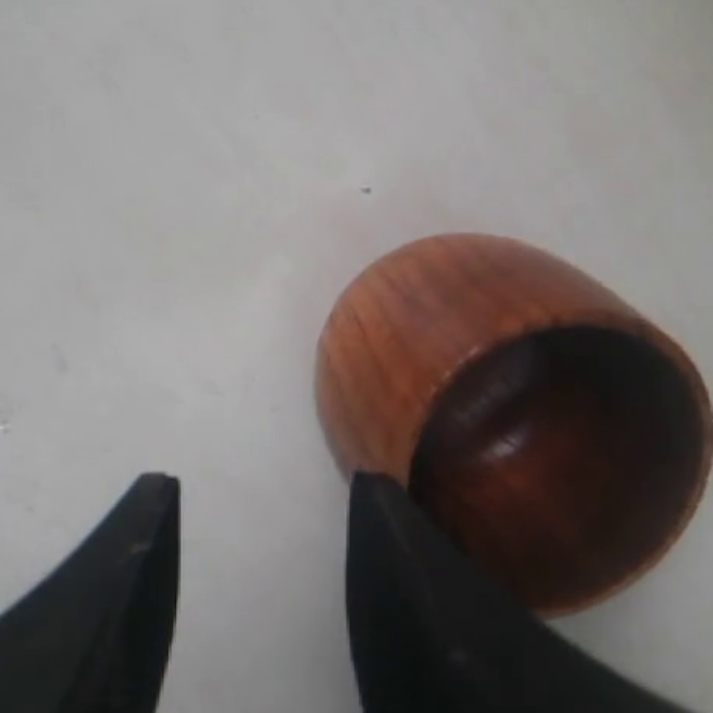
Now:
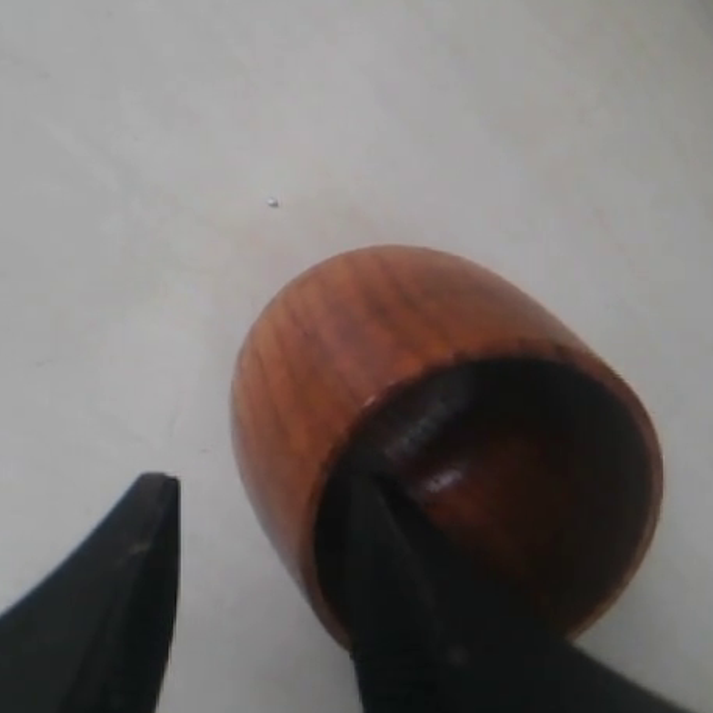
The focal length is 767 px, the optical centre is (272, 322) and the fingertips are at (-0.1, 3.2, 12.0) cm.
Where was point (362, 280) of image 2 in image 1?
[457, 256]
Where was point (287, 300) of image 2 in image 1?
[382, 271]
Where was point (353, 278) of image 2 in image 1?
[447, 254]
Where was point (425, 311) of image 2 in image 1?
[520, 282]
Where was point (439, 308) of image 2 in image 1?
[533, 280]
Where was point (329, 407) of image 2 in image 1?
[436, 359]
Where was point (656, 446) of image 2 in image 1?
[709, 419]
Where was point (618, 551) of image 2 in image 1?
[664, 518]
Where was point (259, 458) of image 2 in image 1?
[355, 405]
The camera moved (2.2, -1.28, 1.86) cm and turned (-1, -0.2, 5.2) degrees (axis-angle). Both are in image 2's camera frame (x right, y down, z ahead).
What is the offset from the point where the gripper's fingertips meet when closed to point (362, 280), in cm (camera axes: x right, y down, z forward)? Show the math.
In image 1: (457, 256)
Lens distortion: small
Corrected for the turn = (457, 256) rotated by (1, 0.2, -5.2) degrees = (453, 226)
Parallax in x = 453 - 362 = 91 px
Pixels from centre = 453 - 272 = 181 px
Depth = (focal length * move right - pixels from centre * move ahead) / parallax = (767 * 2.2 - 181 * 1.86) / 91 = (1687.4 - 336.66) / 91 = 1350.74 / 91 = 14.8 cm
Right of the camera = (x - centre x) * depth / focal length = (362 - 272) * 14.8 / 767 = 1.7 cm
Down from the camera = (y - centre y) * depth / focal length = (280 - 322) * 14.8 / 767 = -0.8 cm
Offset = (right, down, depth) - fingertips = (1.7, -0.8, 14.8) - (-0.1, 3.2, 12.0) = (1.8, -4.0, 2.8) cm
Is that point where the fingertips would close? no
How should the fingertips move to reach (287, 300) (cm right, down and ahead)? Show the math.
In image 1: (382, 271)
Lens distortion: small
Corrected for the turn = (382, 271) rotated by (1, 0.2, -5.2) degrees = (379, 248)
Parallax in x = 379 - 287 = 92 px
Pixels from centre = 379 - 272 = 107 px
Depth = (focal length * move right - pixels from centre * move ahead) / parallax = (767 * 2.2 - 107 * 1.86) / 92 = (1687.4 - 199.02) / 92 = 1488.38 / 92 = 16.2 cm
Right of the camera = (x - centre x) * depth / focal length = (287 - 272) * 16.2 / 767 = 0.3 cm
Down from the camera = (y - centre y) * depth / focal length = (300 - 322) * 16.2 / 767 = -0.5 cm
Offset = (right, down, depth) - fingertips = (0.3, -0.5, 16.2) - (-0.1, 3.2, 12.0) = (0.4, -3.7, 4.2) cm
Is that point where the fingertips would close? no
